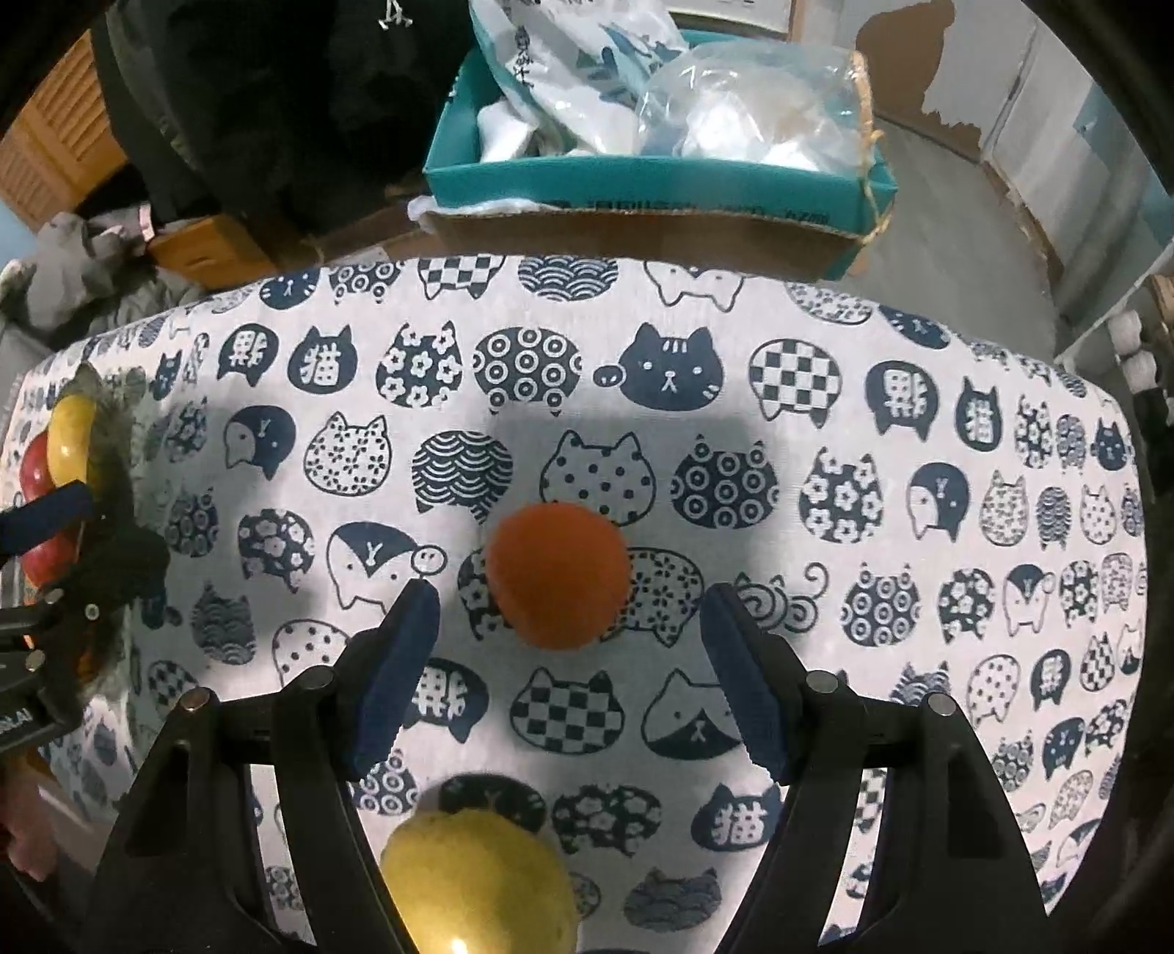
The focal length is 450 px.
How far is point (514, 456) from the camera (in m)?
0.171
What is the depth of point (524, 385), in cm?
17.2
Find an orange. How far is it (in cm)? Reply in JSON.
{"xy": [556, 561], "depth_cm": 12.5}
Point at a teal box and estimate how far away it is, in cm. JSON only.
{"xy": [625, 183], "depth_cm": 25.5}
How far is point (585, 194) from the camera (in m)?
0.266
